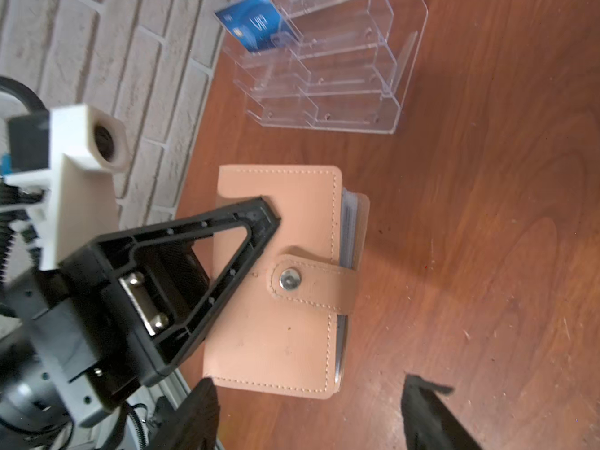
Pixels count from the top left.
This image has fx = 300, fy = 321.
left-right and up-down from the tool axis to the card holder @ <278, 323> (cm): left: 2; down: 2
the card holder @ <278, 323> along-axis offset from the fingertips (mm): 53
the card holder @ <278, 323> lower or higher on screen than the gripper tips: higher
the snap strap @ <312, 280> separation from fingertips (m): 0.06
